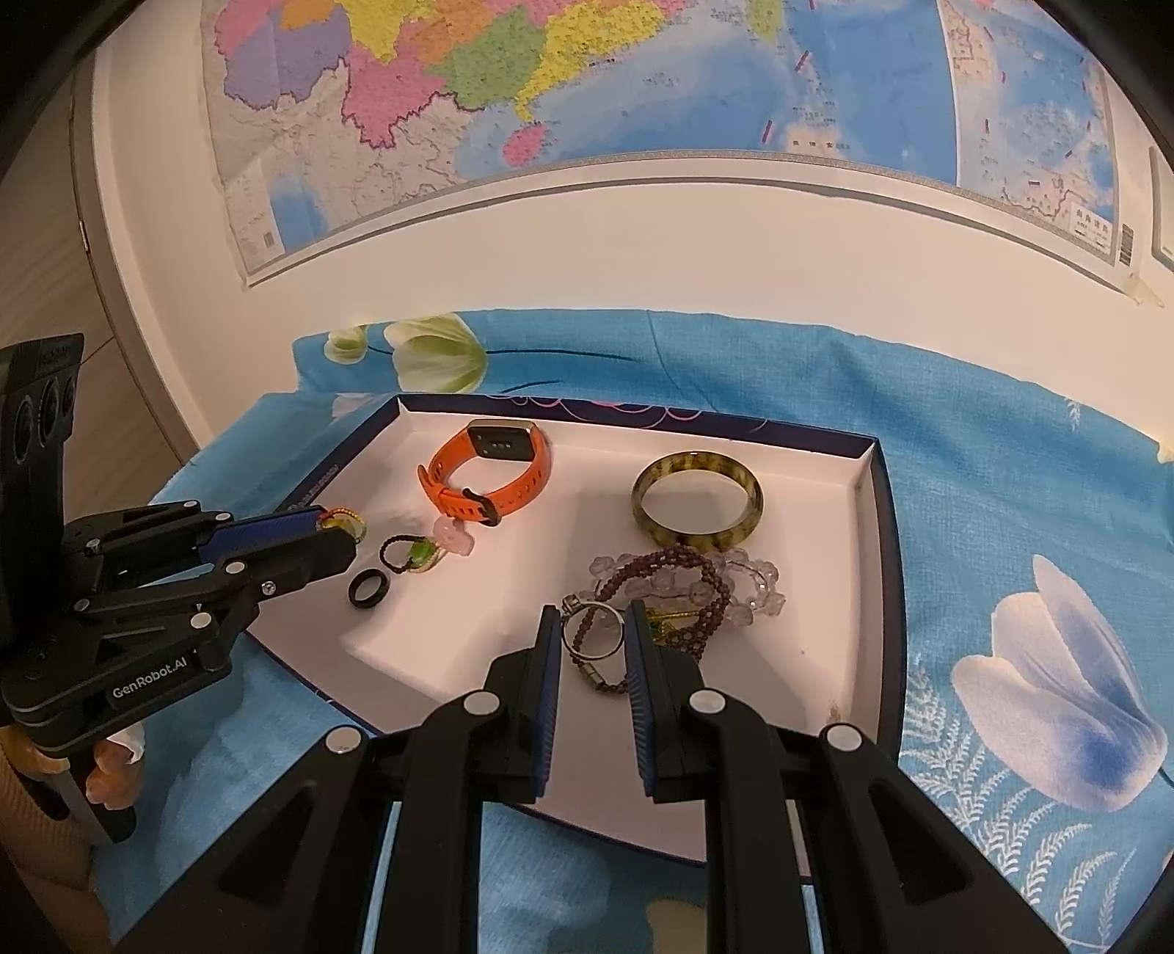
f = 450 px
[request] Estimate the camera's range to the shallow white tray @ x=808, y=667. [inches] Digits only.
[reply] 5.7
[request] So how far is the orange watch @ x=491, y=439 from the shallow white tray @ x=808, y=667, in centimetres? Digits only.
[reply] 19.8
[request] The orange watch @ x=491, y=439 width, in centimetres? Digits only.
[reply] 6.7
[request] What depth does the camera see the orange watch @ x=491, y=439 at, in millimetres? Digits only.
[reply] 249
